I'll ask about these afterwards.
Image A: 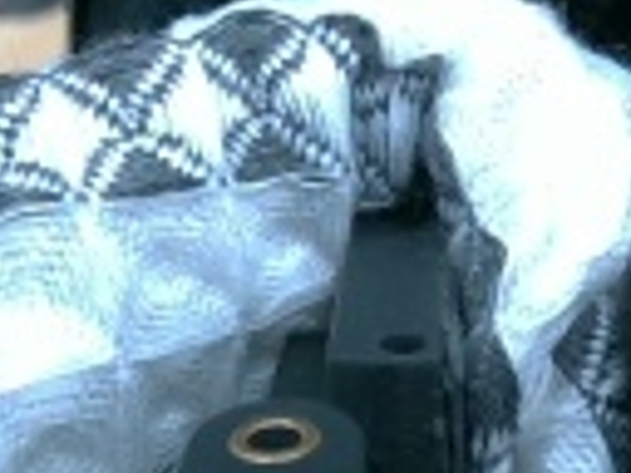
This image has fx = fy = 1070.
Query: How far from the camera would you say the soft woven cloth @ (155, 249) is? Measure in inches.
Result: 3.6 inches.
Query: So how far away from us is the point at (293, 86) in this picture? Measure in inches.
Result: 3.5 inches.
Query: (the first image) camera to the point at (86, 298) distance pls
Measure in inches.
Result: 3.5 inches.
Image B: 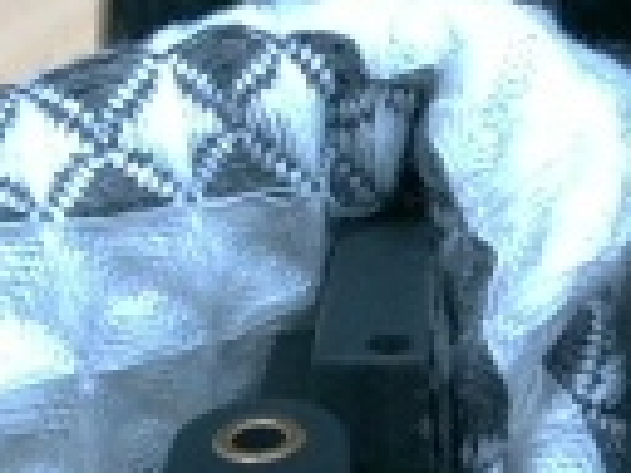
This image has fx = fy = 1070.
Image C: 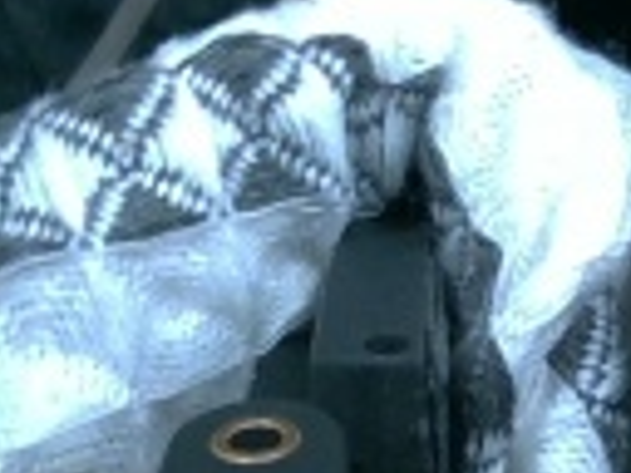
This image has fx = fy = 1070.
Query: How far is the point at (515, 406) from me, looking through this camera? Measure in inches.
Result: 2.8 inches.
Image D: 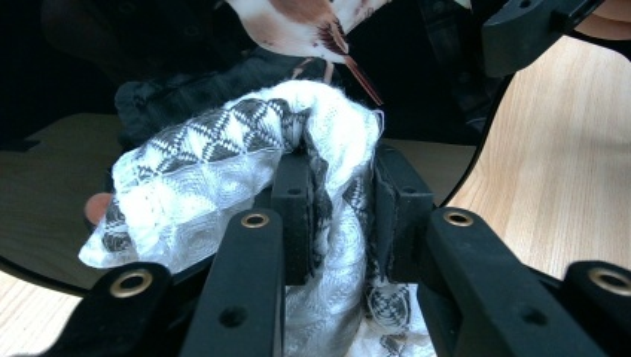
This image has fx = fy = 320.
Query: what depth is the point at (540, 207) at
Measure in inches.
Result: 9.3 inches.
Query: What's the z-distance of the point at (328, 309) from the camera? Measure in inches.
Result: 3.1 inches.
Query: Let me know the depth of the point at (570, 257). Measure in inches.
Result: 8.6 inches.
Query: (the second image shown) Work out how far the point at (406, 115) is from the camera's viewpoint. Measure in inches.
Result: 3.2 inches.
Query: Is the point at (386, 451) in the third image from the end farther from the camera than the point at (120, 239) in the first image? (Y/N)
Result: N.
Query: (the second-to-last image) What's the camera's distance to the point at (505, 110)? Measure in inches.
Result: 3.1 inches.
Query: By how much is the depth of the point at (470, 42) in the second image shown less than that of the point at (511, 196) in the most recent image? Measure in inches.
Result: 6.3 inches.
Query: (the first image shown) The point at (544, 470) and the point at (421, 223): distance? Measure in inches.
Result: 0.9 inches.
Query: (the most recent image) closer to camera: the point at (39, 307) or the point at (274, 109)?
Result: The point at (274, 109).
